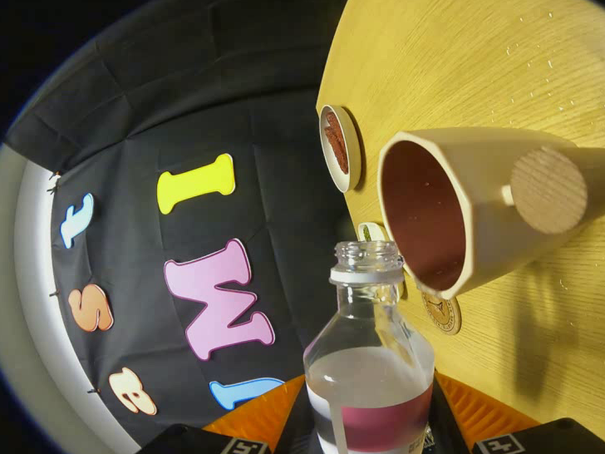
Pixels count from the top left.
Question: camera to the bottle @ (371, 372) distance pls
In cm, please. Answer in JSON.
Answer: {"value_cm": 8.9}

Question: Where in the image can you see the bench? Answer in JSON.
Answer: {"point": null}

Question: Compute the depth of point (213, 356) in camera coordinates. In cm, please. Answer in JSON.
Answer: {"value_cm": 72.8}

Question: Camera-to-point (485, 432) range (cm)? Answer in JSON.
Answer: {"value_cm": 5.3}

